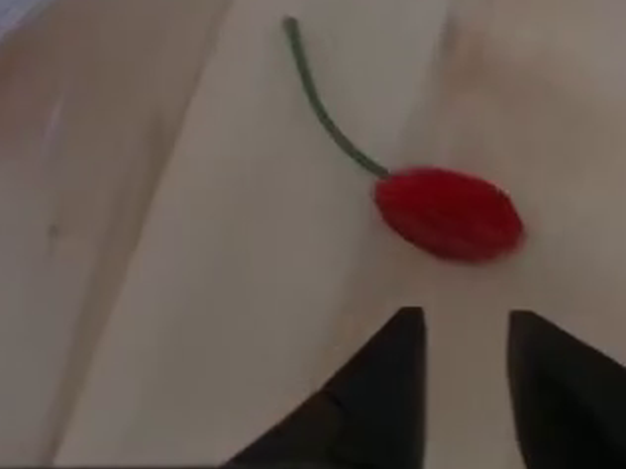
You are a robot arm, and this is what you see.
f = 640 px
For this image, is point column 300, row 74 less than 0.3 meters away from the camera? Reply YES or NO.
YES
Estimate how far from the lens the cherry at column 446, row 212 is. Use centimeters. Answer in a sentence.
The z-distance from the camera to the cherry at column 446, row 212 is 13.9 centimeters.
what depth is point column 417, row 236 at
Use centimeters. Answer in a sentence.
Along the camera's viewing axis, point column 417, row 236 is 14.3 centimeters out.
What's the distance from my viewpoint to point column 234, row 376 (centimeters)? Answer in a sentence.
Looking through the camera, point column 234, row 376 is about 15.2 centimeters away.
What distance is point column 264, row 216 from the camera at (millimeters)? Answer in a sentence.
Relative to the camera, point column 264, row 216 sits at a depth of 151 millimeters.
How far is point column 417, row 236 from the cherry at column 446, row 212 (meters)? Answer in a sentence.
The Euclidean distance from point column 417, row 236 to the cherry at column 446, row 212 measures 0.009 meters.
